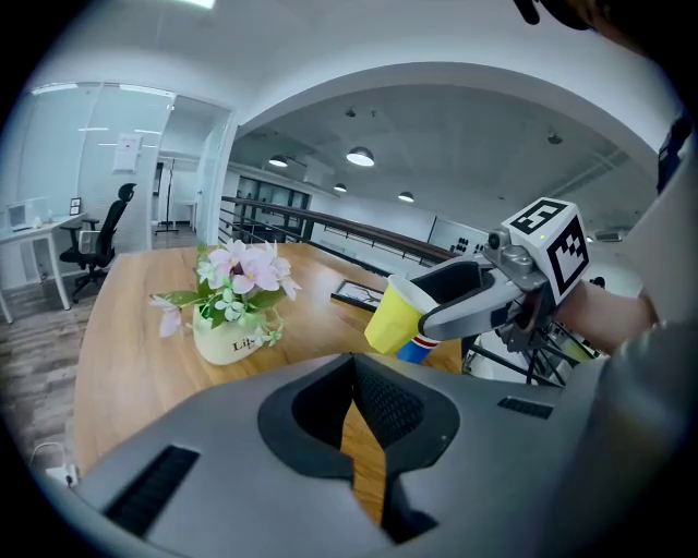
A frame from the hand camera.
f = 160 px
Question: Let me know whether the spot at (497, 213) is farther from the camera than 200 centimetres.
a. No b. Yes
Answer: b

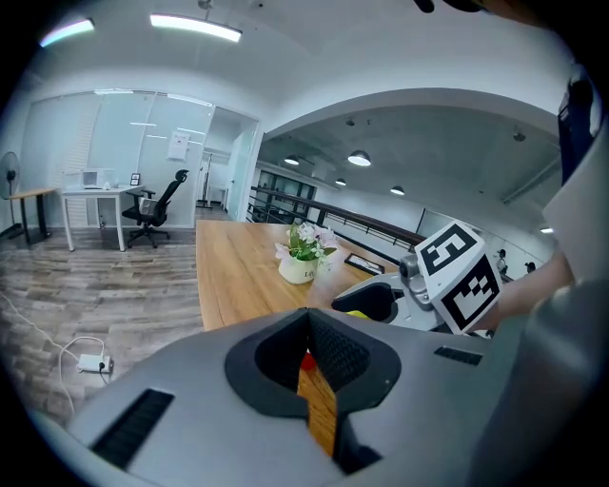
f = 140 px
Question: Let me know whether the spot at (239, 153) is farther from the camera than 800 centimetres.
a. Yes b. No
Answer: b

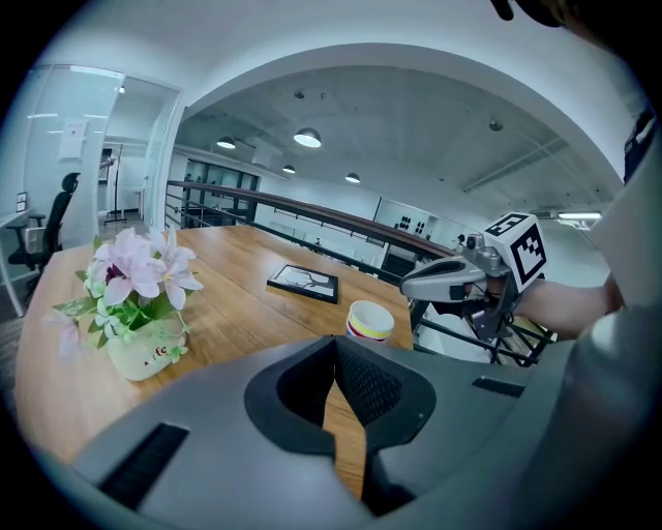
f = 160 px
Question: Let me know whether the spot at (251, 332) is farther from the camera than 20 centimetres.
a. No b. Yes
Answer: b

